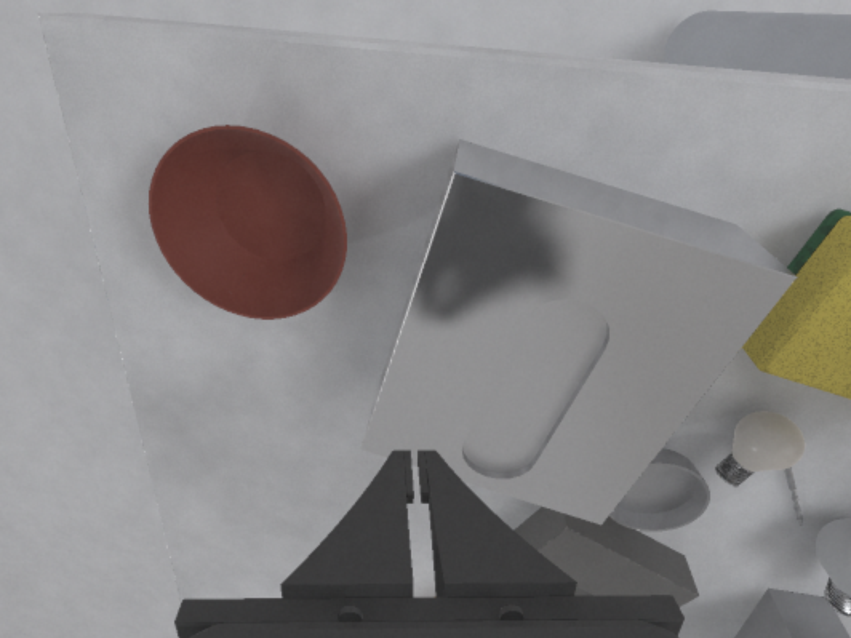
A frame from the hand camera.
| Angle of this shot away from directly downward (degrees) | 32 |
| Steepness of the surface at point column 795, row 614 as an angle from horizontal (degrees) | 90 |
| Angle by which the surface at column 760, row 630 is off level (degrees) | 90 |
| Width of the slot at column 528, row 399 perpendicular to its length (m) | 0.03 |
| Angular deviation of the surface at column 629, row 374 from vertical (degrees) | 90 |
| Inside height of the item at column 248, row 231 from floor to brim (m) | 0.03 |
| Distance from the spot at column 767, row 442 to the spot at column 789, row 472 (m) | 0.05 |
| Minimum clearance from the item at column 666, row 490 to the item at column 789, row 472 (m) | 0.04 |
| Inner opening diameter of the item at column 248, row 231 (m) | 0.08 |
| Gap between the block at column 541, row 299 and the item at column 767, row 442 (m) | 0.05 |
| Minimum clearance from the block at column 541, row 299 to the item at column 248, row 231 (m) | 0.03 |
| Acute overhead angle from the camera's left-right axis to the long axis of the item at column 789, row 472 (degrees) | 65 |
